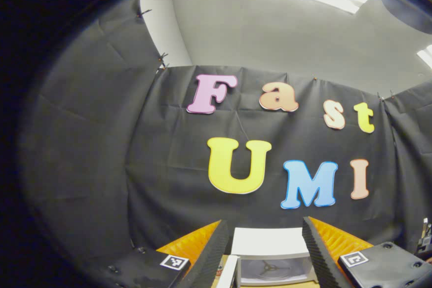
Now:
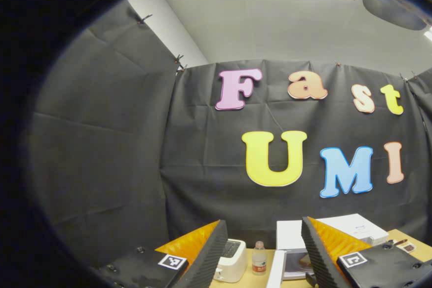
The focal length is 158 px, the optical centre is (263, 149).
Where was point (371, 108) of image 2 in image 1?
[341, 125]
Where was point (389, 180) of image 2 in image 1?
[353, 195]
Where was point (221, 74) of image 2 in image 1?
[198, 77]
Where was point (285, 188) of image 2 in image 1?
[245, 196]
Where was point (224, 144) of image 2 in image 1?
[190, 146]
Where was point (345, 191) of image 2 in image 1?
[307, 204]
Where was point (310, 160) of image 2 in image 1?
[273, 171]
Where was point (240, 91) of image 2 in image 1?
[213, 96]
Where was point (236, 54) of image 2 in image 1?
[220, 59]
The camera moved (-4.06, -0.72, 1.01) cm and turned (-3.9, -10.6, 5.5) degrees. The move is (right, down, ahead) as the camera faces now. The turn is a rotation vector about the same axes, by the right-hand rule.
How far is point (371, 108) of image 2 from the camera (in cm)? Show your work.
Match in image 1: (341, 125)
Lens distortion: too large to triangulate
Depth ≈ 90.7 cm
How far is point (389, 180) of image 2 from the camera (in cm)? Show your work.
Match in image 1: (353, 195)
Lens distortion: too large to triangulate
Depth ≈ 77.8 cm
